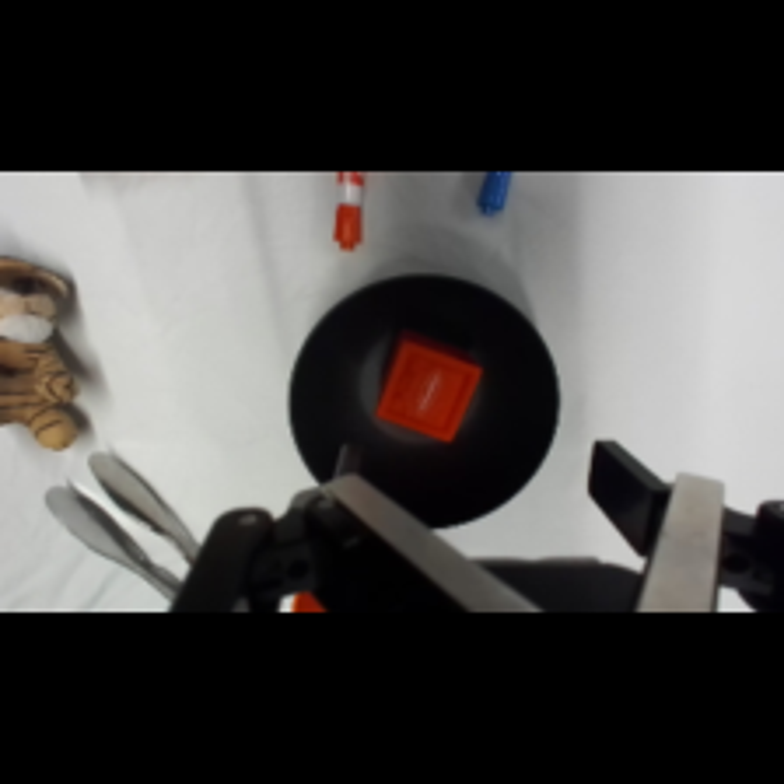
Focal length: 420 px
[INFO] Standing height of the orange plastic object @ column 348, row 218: 1.6 cm
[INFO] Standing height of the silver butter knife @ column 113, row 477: 2.8 cm
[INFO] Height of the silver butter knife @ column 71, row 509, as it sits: 2.8 cm
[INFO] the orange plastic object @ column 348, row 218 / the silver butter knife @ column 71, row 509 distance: 32.5 cm
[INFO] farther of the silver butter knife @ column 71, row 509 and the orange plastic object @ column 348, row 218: the silver butter knife
